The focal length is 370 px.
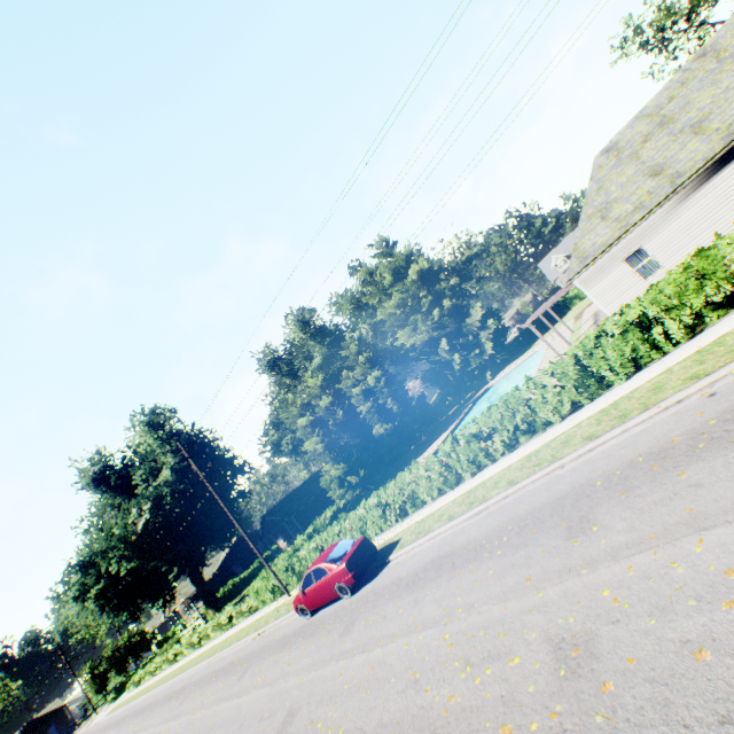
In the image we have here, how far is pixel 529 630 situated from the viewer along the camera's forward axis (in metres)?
5.68

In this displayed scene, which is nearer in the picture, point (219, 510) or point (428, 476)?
point (428, 476)

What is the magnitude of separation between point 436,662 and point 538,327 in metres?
50.6

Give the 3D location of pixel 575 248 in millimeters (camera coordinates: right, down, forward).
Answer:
(11246, -6413, 19828)

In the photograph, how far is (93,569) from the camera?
117 ft

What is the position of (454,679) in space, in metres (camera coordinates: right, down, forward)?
(1.43, 5.09, 5.97)

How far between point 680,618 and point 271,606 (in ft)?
84.1

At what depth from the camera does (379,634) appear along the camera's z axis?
9.32 m

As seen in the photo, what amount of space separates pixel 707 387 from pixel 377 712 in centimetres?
930

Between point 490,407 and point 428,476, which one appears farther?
point 428,476

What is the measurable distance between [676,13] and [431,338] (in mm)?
43698

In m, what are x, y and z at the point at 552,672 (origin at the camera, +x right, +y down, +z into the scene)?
(2.41, 3.97, 4.77)

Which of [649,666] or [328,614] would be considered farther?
[328,614]

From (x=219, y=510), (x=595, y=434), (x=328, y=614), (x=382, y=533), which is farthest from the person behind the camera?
(x=219, y=510)

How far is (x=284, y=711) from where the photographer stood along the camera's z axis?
956 cm

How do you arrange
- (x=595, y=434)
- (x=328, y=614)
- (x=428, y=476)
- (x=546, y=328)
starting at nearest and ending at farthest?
(x=595, y=434)
(x=328, y=614)
(x=428, y=476)
(x=546, y=328)

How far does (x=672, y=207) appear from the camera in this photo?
54.9 ft

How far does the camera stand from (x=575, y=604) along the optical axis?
544 centimetres

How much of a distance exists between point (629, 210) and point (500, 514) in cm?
1676

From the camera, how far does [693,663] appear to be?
368 centimetres

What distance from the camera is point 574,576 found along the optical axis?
595 cm

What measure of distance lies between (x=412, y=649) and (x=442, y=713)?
2.17 metres

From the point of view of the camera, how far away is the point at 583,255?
19141 mm
